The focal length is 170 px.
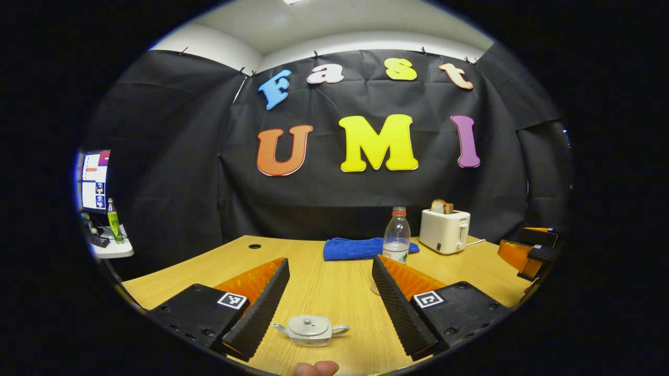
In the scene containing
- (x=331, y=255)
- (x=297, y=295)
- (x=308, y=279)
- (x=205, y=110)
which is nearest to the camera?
(x=297, y=295)

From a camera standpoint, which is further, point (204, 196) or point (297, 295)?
point (204, 196)

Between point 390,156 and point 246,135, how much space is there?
80.0 cm

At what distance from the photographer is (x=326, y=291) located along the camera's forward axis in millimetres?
327

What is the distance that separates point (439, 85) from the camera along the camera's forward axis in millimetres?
611

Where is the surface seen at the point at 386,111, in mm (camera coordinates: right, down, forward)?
(266, -451, 701)

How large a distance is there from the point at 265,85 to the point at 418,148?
1065 millimetres

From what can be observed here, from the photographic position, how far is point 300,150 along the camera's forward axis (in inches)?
31.54

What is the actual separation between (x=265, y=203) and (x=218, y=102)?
0.823m

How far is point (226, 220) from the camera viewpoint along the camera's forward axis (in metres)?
0.813

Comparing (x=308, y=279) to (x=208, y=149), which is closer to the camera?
(x=308, y=279)

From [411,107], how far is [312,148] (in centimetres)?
55.7

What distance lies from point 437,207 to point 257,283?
2.040ft

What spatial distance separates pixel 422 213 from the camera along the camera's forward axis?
60.5 centimetres

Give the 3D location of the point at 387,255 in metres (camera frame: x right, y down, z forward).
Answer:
(0.115, 0.149, 0.311)

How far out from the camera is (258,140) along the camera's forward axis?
0.843 metres

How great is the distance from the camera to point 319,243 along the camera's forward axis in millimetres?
698

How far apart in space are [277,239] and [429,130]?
3.066ft

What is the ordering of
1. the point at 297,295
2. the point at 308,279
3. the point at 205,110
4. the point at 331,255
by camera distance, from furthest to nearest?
the point at 205,110 > the point at 331,255 > the point at 308,279 > the point at 297,295

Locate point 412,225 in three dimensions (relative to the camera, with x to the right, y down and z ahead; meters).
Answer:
(0.357, 0.170, 0.674)

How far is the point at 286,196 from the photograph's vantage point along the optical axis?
776mm

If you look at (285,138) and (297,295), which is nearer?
(297,295)

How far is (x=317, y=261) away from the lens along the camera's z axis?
507mm
